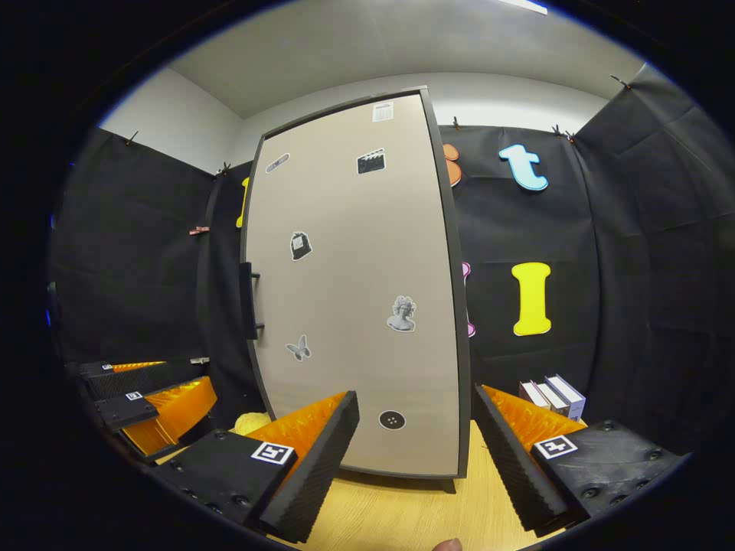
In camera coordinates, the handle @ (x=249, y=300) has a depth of 15in.
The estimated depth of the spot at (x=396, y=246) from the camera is 13in.
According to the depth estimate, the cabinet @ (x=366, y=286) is 14in from the camera.
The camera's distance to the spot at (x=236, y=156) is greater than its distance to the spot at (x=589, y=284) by 21in.
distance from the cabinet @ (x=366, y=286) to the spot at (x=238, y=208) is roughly 46in
